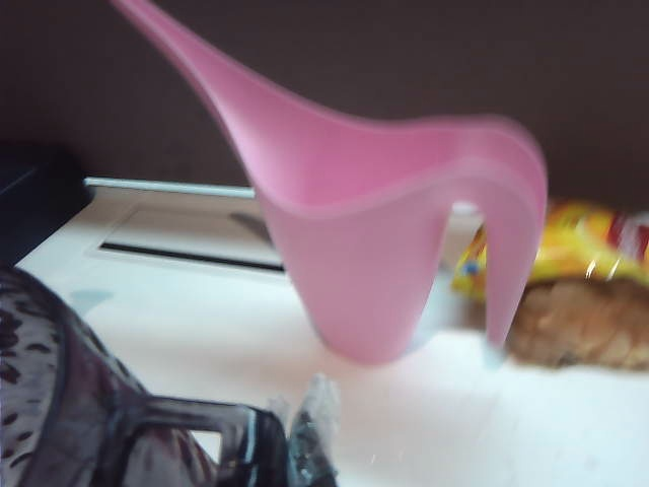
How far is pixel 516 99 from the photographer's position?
1.465 ft

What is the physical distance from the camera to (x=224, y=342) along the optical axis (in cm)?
47.0

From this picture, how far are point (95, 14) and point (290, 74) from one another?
24.9cm

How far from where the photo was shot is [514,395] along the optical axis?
0.39 m

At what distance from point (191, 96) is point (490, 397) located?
1.567ft

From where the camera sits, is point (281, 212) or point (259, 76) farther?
point (259, 76)

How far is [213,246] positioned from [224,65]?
0.29 metres

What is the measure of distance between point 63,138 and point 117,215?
5.79 inches

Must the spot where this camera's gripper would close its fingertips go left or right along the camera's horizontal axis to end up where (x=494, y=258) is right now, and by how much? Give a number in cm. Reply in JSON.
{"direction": "right", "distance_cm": 11.7}

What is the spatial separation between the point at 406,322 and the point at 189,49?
0.27m

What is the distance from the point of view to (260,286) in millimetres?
527

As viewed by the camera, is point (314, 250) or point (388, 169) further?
point (388, 169)

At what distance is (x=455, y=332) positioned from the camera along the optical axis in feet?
1.46

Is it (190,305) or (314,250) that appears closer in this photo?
(314,250)

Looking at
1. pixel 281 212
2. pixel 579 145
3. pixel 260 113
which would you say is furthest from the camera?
pixel 579 145

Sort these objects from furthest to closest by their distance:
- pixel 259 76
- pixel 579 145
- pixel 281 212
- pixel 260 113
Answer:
pixel 259 76 → pixel 579 145 → pixel 260 113 → pixel 281 212

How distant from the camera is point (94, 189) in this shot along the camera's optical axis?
76.0cm

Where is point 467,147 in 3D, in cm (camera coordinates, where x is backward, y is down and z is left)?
(-31.6, -6.5, -9.4)

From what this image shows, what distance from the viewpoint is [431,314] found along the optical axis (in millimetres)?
465

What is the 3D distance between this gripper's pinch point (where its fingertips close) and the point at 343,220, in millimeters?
201

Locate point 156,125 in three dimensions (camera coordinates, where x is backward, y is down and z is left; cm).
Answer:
(-63.1, -15.9, 23.6)

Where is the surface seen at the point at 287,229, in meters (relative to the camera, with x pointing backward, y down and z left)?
(-0.322, -0.009, 0.030)

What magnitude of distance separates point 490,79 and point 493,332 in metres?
0.24

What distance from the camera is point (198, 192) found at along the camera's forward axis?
0.70 meters

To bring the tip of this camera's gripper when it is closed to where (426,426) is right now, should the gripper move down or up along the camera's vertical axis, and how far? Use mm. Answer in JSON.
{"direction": "down", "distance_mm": 113}

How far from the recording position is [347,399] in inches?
15.93

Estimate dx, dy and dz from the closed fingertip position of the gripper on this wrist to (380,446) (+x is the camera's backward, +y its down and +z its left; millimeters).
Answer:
(-274, 126, -49)
